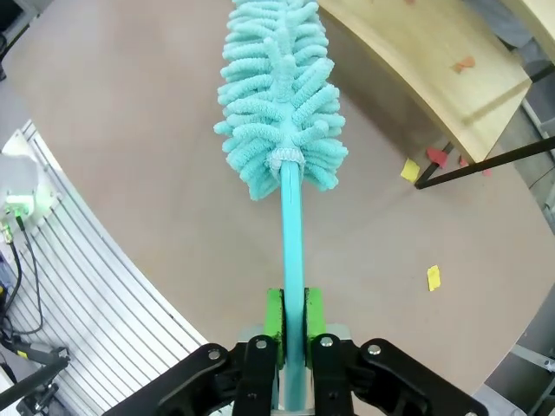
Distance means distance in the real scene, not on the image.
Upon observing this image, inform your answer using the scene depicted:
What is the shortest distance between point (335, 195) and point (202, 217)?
19.3 centimetres

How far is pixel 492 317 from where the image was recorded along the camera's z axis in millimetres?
405

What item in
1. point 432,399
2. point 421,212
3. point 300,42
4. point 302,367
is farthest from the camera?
point 421,212

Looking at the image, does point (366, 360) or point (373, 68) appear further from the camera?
point (373, 68)

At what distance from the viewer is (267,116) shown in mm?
150

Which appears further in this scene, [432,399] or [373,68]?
[373,68]

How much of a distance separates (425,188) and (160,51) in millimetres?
478

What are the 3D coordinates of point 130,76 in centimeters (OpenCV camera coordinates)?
(-23.5, -24.0, 47.0)

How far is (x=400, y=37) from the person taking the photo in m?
0.277

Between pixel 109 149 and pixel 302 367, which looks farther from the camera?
pixel 109 149

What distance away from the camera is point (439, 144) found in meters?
0.424

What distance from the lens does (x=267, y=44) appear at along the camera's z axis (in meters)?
0.150

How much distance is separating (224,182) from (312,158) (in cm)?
30.8

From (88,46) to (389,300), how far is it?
0.694 metres

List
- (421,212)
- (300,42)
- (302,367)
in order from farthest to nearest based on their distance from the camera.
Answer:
1. (421,212)
2. (300,42)
3. (302,367)

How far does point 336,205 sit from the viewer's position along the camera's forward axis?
43.6 cm

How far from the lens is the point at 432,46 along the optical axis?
10.75 inches

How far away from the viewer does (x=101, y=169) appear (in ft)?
1.535

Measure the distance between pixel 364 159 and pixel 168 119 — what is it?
0.303 metres

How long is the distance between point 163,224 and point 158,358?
0.289 metres

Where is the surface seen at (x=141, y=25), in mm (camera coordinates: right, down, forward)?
(-230, -349, 472)

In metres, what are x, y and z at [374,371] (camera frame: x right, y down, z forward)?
(0.035, 0.050, 0.091)

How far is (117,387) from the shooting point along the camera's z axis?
546 mm
